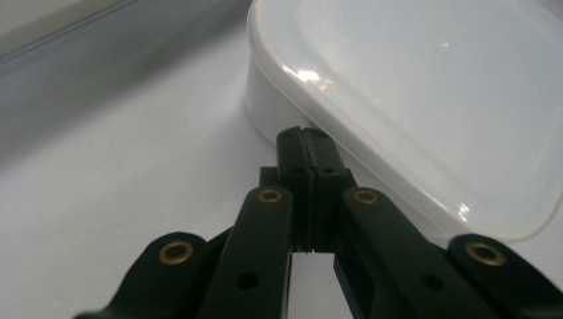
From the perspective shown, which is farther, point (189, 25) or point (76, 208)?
point (189, 25)

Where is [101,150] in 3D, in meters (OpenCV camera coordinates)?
(-0.083, -0.004, 0.132)

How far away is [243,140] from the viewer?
148 millimetres

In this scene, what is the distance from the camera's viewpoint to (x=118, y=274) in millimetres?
121

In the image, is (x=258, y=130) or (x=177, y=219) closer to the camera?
(x=177, y=219)

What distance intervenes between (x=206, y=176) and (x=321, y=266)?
70mm

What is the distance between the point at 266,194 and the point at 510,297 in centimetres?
5.6

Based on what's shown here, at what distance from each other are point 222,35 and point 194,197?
0.092 metres

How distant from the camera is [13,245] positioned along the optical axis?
116mm

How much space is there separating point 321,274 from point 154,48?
0.143 metres

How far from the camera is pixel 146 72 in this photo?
147 millimetres

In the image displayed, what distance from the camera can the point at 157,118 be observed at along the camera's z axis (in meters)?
0.142

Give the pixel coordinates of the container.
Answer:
(425, 85)

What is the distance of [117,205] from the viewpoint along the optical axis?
0.420 feet

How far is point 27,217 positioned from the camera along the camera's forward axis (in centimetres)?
11.9

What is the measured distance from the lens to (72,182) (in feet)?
0.415

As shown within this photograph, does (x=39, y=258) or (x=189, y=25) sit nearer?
(x=39, y=258)

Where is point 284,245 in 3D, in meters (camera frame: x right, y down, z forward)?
(0.001, 0.018, 0.061)
